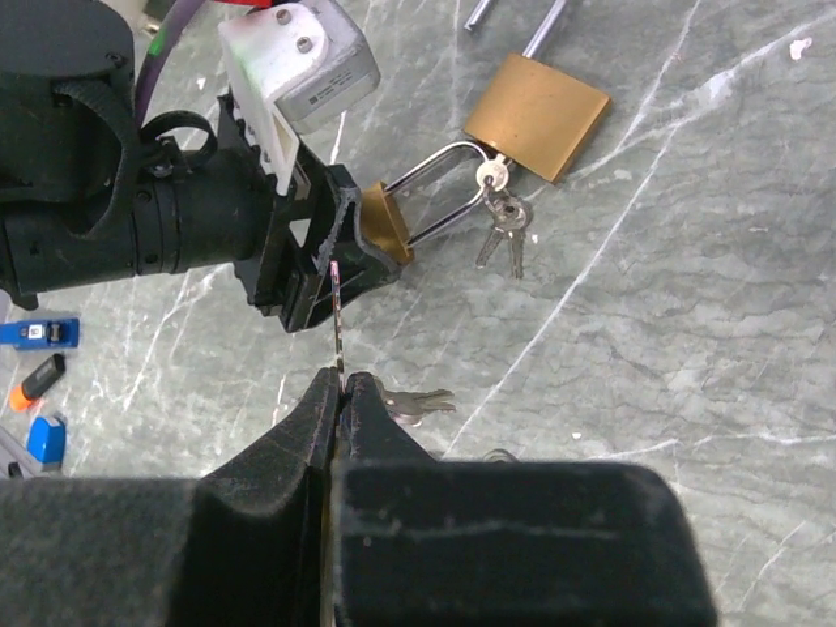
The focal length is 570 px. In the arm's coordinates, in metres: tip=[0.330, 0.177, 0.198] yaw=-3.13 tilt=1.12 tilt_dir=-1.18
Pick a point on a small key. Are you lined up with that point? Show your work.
Small key: pixel (512, 212)
Spot straight below the gripper: (578, 380)
Error right in the image ≈ -0.031 m
Error up in the image ≈ 0.095 m
Image right, in the arm's axes = (cos(yaw), sin(yaw)) = (cos(-3.13), sin(-3.13)) = (-1.000, -0.012)
Image up, in the arm's axes = (-sin(yaw), cos(yaw)) = (0.012, -1.000)
Move = error right * image right + error up * image up = -0.031 * (-1.000, -0.012) + 0.095 * (0.012, -1.000) = (0.032, -0.095) m
Target = tip + move = (0.330, 0.177) + (0.032, -0.095) = (0.362, 0.082) m
Distance to move = sqrt(0.032^2 + (-0.095)^2) = 0.100 m
Lined up (within 0.02 m)? 0.100 >= 0.02, so no
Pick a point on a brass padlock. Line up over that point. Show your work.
Brass padlock: pixel (538, 111)
Spot straight below the gripper: (578, 380)
Error right in the image ≈ -0.008 m
Error up in the image ≈ 0.143 m
Image right, in the arm's axes = (cos(yaw), sin(yaw)) = (cos(-3.13), sin(-3.13)) = (-1.000, -0.012)
Image up, in the arm's axes = (-sin(yaw), cos(yaw)) = (0.012, -1.000)
Move = error right * image right + error up * image up = -0.008 * (-1.000, -0.012) + 0.143 * (0.012, -1.000) = (0.010, -0.143) m
Target = tip + move = (0.330, 0.177) + (0.010, -0.143) = (0.340, 0.034) m
Distance to move = sqrt(0.010^2 + (-0.143)^2) = 0.143 m
Already lined up (within 0.02 m)? 0.143 >= 0.02, so no
